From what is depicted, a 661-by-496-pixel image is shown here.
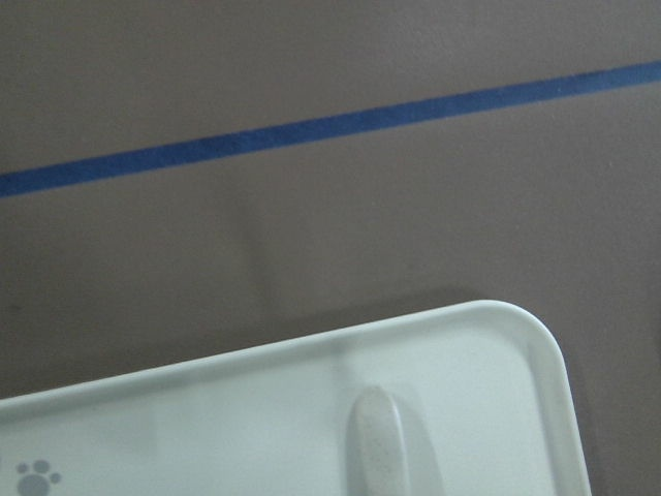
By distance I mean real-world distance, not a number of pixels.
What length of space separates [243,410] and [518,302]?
11.9cm

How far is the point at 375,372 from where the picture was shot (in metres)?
0.189

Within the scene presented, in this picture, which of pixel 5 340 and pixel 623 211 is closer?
pixel 5 340

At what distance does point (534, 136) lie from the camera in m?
0.203

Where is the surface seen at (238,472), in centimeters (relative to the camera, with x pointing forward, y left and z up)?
(18.3, 3.5, -8.5)

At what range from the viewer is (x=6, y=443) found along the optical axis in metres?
0.176

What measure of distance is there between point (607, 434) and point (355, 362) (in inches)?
4.32

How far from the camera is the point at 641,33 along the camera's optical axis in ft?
0.684

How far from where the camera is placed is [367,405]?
188mm

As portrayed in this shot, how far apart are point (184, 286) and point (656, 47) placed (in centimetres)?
22.6

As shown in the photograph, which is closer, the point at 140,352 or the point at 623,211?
the point at 140,352

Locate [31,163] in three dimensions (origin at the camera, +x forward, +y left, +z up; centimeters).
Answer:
(18.5, 11.6, 3.4)

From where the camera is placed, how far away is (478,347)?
7.62 inches

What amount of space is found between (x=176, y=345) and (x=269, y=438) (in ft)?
0.166

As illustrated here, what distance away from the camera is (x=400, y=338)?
0.192 metres

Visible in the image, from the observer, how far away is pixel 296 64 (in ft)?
0.643

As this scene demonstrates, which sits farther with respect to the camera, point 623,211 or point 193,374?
point 623,211

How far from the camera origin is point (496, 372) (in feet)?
0.634

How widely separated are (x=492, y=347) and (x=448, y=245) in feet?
0.147

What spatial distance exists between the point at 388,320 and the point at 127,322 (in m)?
0.101

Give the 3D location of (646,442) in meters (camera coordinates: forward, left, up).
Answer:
(0.199, -0.131, -0.080)
